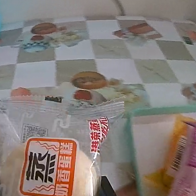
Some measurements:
Range to the steamed cake packet at (49, 181), in cm? No need to be exact. Answer: 9 cm.
How far into the scene is the spot at pixel (119, 89), counting from the camera, in cm? No need to be exact. Answer: 32 cm.
How far is the spot at pixel (68, 131) from me, looking through this camera, in cm? No need to be exact. Answer: 11 cm.
